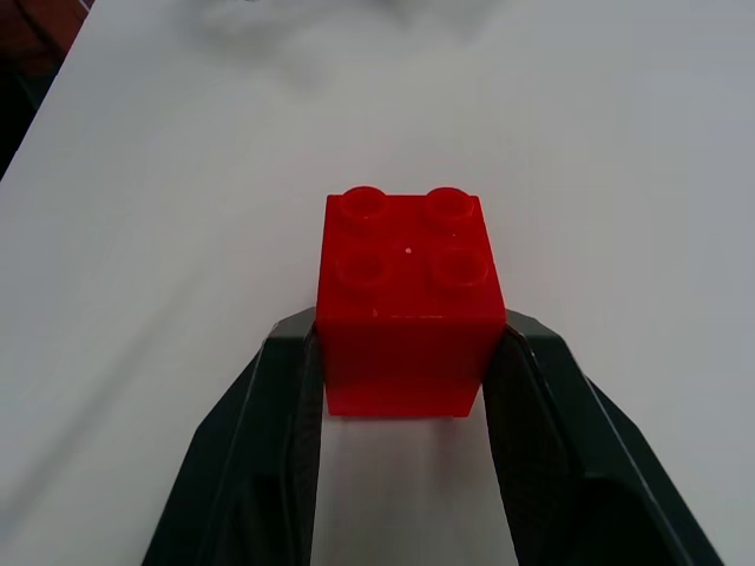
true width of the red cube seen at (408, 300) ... 3.1 cm
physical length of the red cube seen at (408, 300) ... 4.6 cm
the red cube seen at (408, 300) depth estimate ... 7.7 cm
